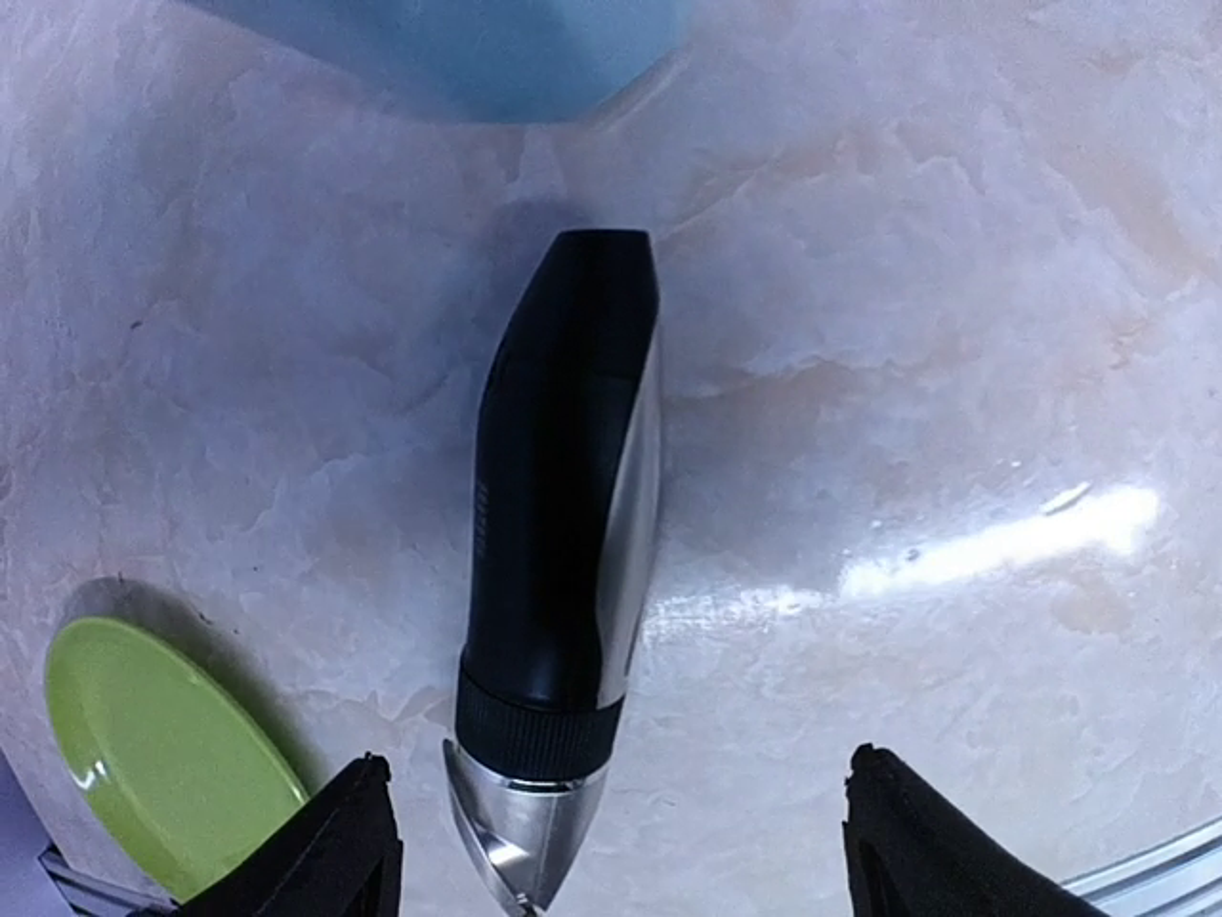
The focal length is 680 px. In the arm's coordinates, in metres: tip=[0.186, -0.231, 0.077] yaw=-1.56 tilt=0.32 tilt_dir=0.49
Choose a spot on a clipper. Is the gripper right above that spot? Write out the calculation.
Clipper: pixel (564, 516)
Going straight down, the gripper lands at: (662, 611)
Gap right in the picture ≈ -0.015 m
Gap up in the picture ≈ 0.034 m
Picture right, in the arm's axes = (cos(yaw), sin(yaw)) = (cos(-1.56), sin(-1.56)) = (0.011, -1.000)
Picture up, in the arm's axes = (-sin(yaw), cos(yaw)) = (1.000, 0.011)
Move = gap right · picture right + gap up · picture up = -0.015 · (0.011, -1.000) + 0.034 · (1.000, 0.011) = (0.034, 0.015) m
Goal = tip + move = (0.186, -0.231) + (0.034, 0.015) = (0.220, -0.216) m
Length of the move = √(0.034² + 0.015²) = 0.037 m
Lined up (within 0.02 m)? 0.037 ≥ 0.02, so no
